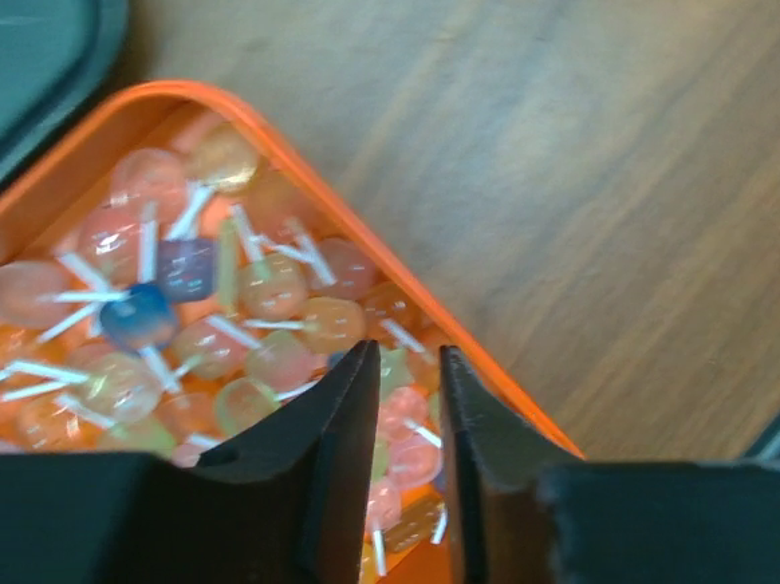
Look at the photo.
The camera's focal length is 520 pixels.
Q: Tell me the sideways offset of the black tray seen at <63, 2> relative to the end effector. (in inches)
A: Looks like 3.9 inches to the left.
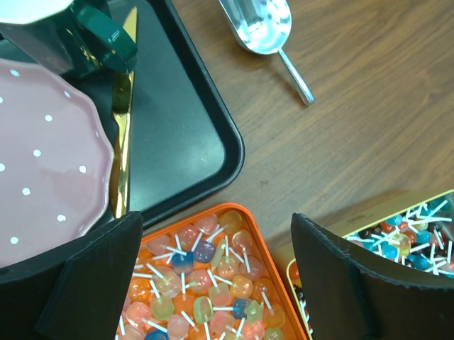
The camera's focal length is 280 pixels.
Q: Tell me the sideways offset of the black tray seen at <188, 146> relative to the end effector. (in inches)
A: Looks like 1.4 inches to the left.
